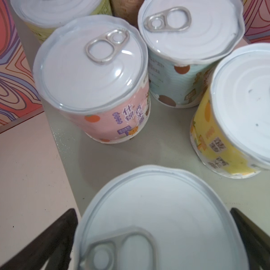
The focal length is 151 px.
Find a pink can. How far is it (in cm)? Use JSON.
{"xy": [94, 77], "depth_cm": 9.7}
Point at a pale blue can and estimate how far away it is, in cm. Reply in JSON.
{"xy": [186, 77], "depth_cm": 10.8}
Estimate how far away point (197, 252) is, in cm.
6.6
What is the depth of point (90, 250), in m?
0.06
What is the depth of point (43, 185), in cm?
47.9
